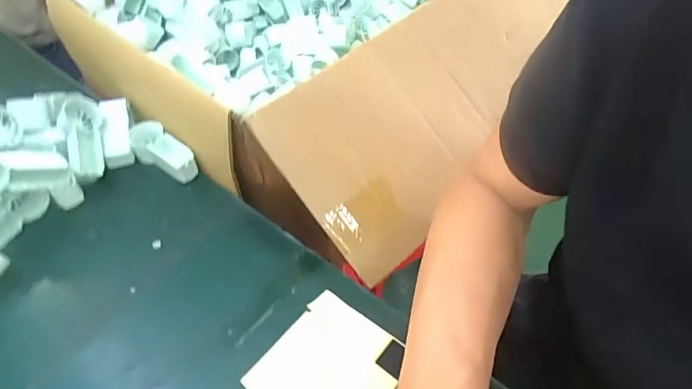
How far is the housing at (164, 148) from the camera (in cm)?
50.9
